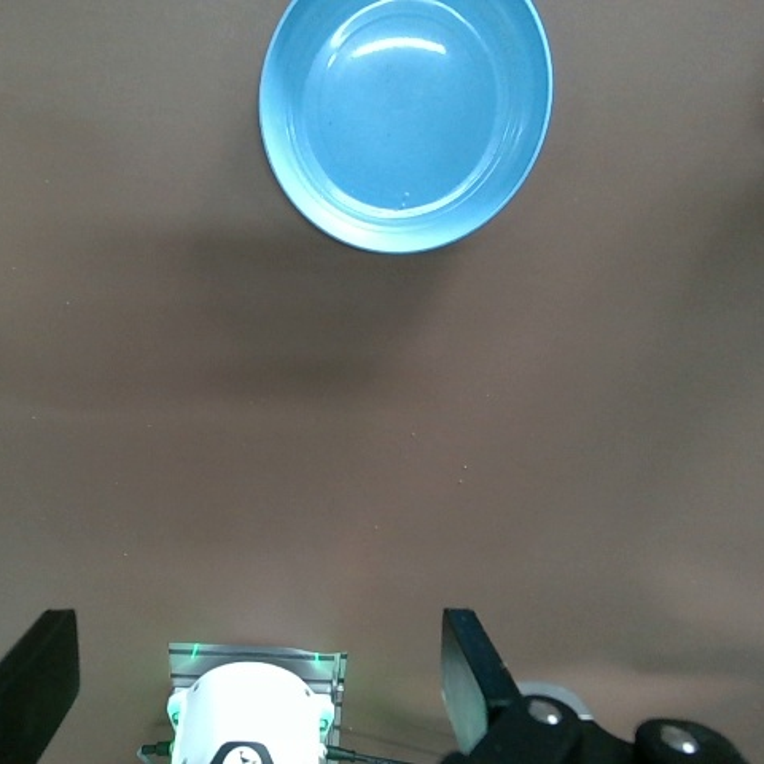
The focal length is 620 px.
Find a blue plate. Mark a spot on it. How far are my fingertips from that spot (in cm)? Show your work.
Where the fingertips would meet: at (263, 622), depth: about 16.4 cm
Blue plate: at (408, 107), depth: about 43.5 cm
Ahead = object depth - fingertip depth = 43.5 - 16.4 = 27.1 cm
Right of the fingertips: about 8.6 cm
Down from the fingertips: about -26.2 cm
Total distance = sqrt(ahead^2 + right^2 + down^2) = sqrt(27.1^2 + 8.6^2 + (-26.2)^2) = 38.7 cm
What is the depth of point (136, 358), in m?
0.525
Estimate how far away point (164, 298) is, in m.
0.502
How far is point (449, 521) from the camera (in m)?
0.595
